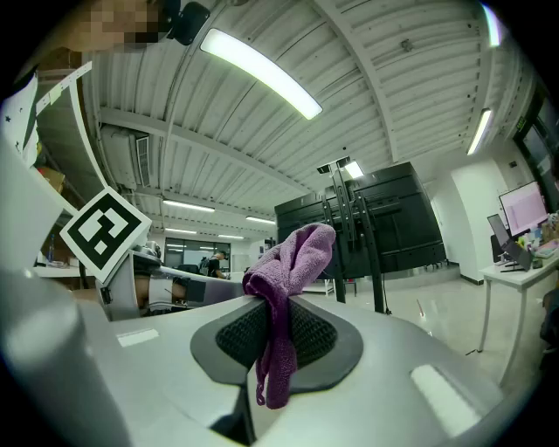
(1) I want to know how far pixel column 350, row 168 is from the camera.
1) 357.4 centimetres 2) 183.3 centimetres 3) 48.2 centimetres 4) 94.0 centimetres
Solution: 2)
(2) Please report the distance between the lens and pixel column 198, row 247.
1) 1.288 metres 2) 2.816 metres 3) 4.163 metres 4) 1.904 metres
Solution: 3)
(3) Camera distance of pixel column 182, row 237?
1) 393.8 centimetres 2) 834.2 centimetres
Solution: 1)
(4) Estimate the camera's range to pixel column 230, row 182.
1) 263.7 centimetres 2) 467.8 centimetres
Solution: 1)
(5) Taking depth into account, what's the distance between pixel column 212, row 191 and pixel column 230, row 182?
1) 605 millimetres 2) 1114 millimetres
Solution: 1)
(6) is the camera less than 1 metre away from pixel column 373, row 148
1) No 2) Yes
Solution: 1)
